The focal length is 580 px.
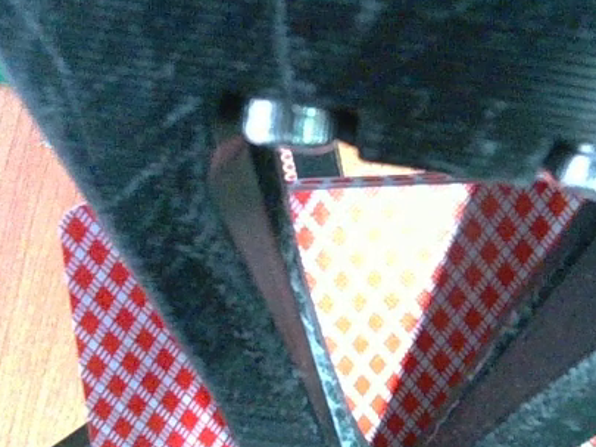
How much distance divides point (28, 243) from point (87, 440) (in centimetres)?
20.3

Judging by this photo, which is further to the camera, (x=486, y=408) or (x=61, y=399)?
(x=61, y=399)

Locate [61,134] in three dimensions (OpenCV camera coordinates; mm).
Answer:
(-16, -6, 40)

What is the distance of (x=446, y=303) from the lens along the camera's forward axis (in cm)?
6.6

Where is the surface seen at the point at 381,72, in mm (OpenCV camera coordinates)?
(5, -9, 34)

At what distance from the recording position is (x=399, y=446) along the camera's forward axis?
0.069 m

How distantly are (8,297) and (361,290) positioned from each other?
9.39 inches

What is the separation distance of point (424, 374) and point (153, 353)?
33 mm

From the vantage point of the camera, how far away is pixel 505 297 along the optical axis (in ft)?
0.213

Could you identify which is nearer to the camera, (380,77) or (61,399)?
(380,77)

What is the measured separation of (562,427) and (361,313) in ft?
0.081

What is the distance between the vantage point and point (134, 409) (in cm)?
7.3

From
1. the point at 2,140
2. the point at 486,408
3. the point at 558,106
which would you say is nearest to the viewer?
the point at 558,106

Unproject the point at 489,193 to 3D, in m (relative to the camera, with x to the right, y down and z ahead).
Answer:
(0.022, -0.003, 0.064)

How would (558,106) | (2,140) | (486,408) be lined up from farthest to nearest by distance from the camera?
(2,140) > (486,408) > (558,106)

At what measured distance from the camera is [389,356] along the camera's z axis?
0.068m

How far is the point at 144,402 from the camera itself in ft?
0.237

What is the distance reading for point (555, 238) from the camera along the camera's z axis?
6.3 cm

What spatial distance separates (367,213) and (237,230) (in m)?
0.025

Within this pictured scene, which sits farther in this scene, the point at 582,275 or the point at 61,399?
the point at 61,399

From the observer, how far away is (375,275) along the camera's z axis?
0.218 ft

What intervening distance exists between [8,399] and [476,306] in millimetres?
260

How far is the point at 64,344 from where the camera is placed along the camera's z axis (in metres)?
0.260
